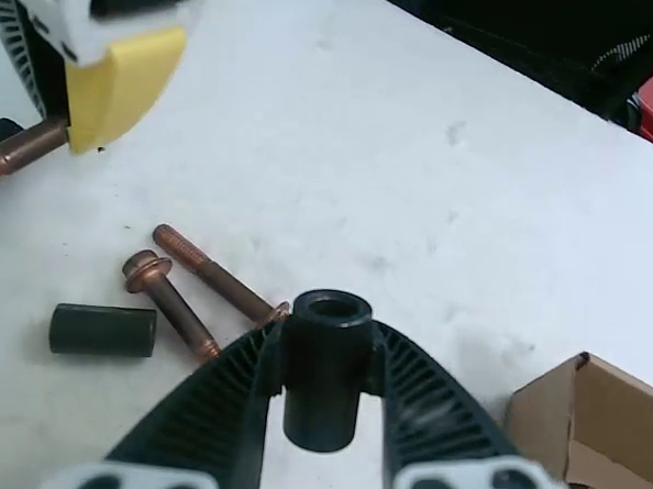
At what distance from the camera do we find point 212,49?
1.083 ft

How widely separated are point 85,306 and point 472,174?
25.2 cm

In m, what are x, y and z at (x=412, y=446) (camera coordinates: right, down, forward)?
(0.014, 0.034, 0.083)

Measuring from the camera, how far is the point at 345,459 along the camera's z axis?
19.9cm

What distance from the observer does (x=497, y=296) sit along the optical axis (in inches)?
10.91

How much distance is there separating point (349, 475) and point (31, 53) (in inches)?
7.23

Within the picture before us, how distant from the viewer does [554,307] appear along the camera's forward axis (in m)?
0.287

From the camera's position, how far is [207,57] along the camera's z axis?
323 millimetres

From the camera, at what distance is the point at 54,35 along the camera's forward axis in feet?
0.404

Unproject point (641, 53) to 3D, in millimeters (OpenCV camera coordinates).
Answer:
(385, -234, 598)

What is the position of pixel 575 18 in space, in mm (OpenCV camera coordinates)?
(292, -266, 578)

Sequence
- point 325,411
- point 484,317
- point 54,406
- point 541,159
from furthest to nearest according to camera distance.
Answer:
1. point 541,159
2. point 484,317
3. point 54,406
4. point 325,411

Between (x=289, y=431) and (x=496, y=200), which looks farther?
(x=496, y=200)

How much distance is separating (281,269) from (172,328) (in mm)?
60

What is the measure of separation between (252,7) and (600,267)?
0.310 meters

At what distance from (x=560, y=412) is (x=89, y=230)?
0.208 metres

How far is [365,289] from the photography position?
25.1cm

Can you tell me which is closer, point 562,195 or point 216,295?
point 216,295

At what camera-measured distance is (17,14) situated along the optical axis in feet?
0.484

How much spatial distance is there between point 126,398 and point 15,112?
0.508 feet

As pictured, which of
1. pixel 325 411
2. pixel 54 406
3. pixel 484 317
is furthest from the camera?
pixel 484 317

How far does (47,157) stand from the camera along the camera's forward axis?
0.238 metres

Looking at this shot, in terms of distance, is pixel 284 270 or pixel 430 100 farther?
pixel 430 100
